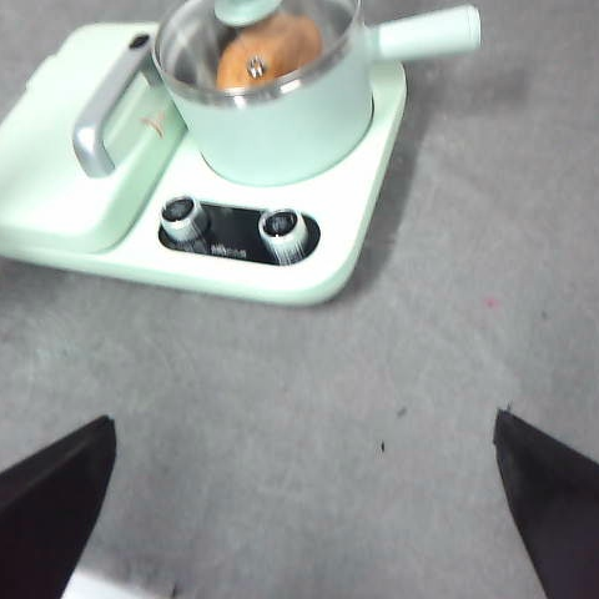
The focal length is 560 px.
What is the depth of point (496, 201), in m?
0.463
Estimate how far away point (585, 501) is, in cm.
8.8
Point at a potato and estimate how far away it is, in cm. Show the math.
Pixel: (267, 51)
Edge pixels: (216, 75), (318, 27)
Span in pixels = sqrt((318 - 216)^2 + (75 - 27)^2) = 113 px
Actual span ≈ 8.3 cm
Depth = focal length * actual span / span in pixels = 560 * 8.3 / 113 = 41.1 cm
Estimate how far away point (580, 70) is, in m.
0.520
